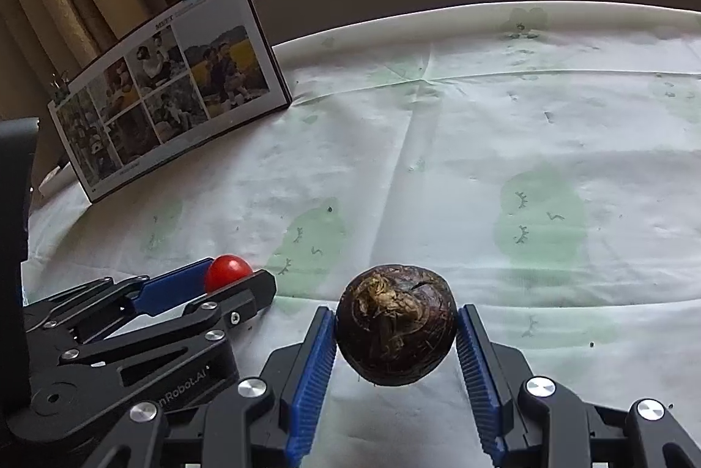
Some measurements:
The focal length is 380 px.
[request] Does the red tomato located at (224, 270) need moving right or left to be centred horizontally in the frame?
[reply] Right.
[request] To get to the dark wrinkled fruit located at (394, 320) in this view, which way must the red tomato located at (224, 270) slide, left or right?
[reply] Right.
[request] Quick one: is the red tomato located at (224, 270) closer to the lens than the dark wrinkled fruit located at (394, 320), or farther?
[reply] Farther.
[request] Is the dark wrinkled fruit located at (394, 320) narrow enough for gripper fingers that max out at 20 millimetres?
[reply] No.
